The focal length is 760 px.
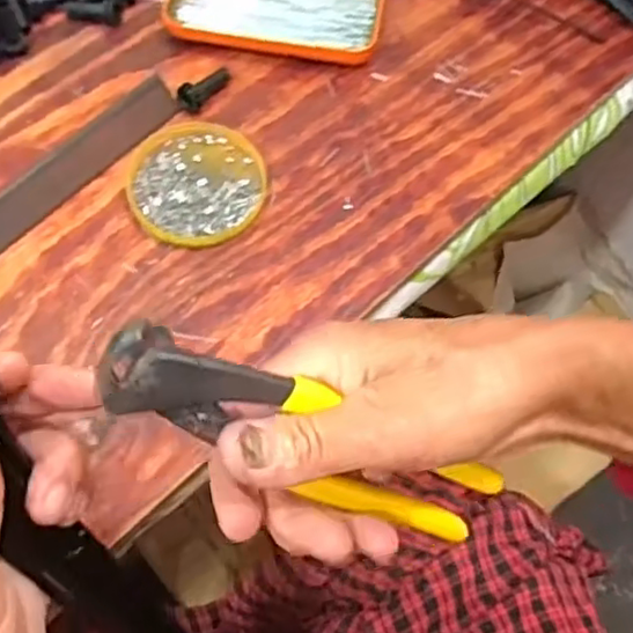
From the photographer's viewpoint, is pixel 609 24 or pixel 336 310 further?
pixel 609 24

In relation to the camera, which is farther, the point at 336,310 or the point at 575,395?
the point at 336,310

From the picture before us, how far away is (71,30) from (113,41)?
0.030m

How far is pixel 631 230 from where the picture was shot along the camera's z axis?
109.9cm

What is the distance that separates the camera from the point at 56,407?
27.1cm

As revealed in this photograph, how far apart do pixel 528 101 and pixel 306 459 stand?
353mm

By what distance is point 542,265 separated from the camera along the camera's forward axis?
123.7cm

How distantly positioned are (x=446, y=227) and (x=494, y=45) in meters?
0.157

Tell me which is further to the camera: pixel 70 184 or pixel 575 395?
pixel 70 184

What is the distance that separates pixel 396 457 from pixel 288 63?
0.353m

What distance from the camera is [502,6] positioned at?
1.822ft

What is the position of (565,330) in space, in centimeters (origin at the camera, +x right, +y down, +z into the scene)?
(8.4, 0.5, 25.8)

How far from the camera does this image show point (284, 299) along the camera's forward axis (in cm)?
44.4

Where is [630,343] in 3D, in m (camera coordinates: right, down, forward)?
(0.105, 0.009, 0.258)

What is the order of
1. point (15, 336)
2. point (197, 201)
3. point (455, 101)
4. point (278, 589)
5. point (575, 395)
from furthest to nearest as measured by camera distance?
point (278, 589)
point (455, 101)
point (197, 201)
point (15, 336)
point (575, 395)

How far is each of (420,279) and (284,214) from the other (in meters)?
0.095

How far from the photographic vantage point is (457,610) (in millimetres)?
518

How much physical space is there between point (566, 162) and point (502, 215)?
0.220 feet

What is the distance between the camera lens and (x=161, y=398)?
0.244 meters

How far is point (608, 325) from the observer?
0.259 meters

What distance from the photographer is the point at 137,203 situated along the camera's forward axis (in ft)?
1.498

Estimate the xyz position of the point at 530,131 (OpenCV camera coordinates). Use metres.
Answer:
(0.140, -0.121, 0.502)

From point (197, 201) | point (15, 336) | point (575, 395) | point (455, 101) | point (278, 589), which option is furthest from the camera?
point (278, 589)
